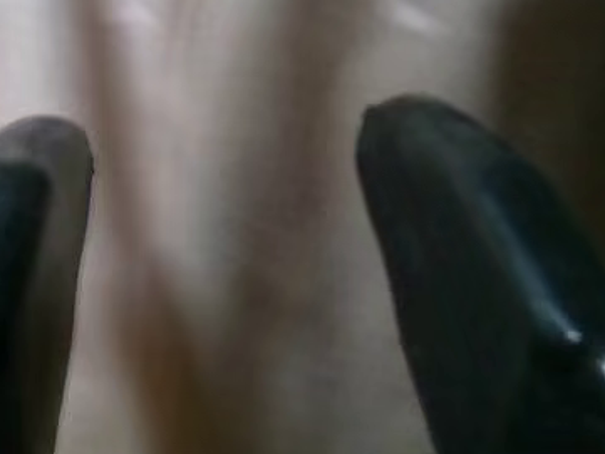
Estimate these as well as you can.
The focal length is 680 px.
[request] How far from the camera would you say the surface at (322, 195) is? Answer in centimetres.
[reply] 11.3 centimetres
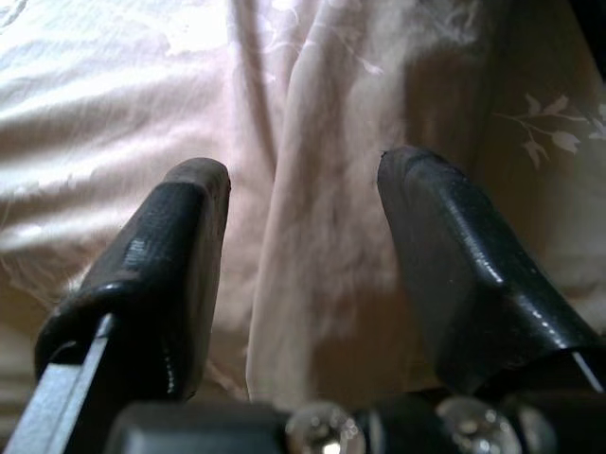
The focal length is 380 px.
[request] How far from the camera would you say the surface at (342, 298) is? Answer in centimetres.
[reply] 13.8 centimetres
